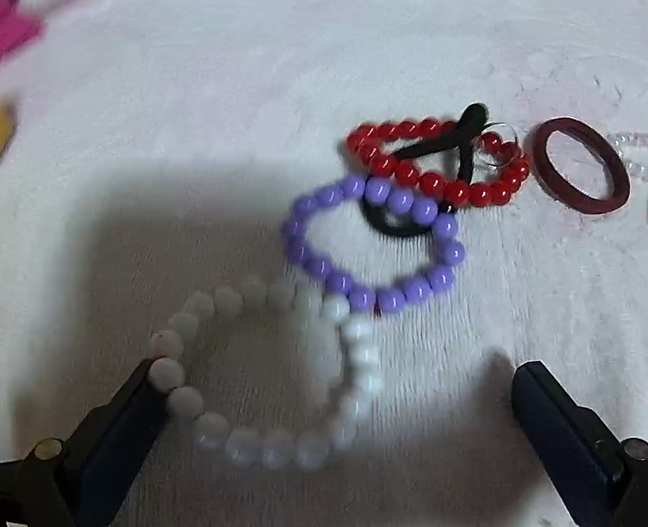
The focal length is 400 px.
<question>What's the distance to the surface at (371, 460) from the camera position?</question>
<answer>96 mm</answer>
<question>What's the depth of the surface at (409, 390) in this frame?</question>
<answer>106 mm</answer>
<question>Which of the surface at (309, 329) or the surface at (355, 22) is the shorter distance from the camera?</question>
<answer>the surface at (309, 329)</answer>
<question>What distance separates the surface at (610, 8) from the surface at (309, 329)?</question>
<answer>451 mm</answer>
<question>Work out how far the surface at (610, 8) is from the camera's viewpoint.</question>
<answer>275 mm</answer>
